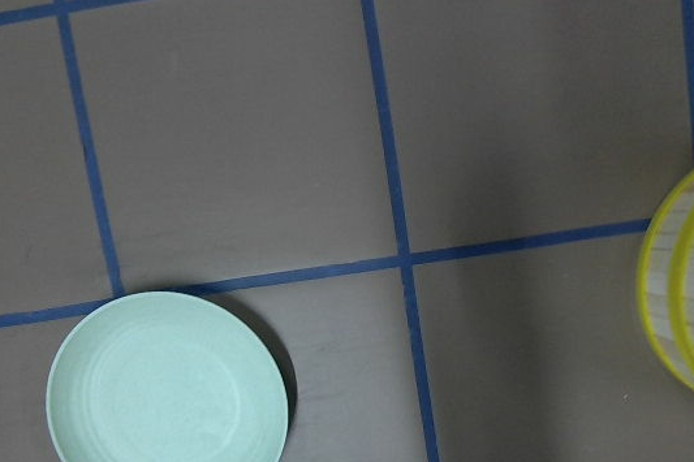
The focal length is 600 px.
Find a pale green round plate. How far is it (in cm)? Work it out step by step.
Pixel: (166, 397)
Edges: (47, 409), (287, 409)
Apparent span = 287 - 47 = 240 px
Physical span ≈ 19.9 cm
Distance from the camera = focal length · physical span / apparent span = 600 · 19.9 / 240 = 49.8 cm
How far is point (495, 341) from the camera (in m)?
0.506
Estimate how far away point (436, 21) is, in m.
0.475
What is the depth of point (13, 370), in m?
0.526
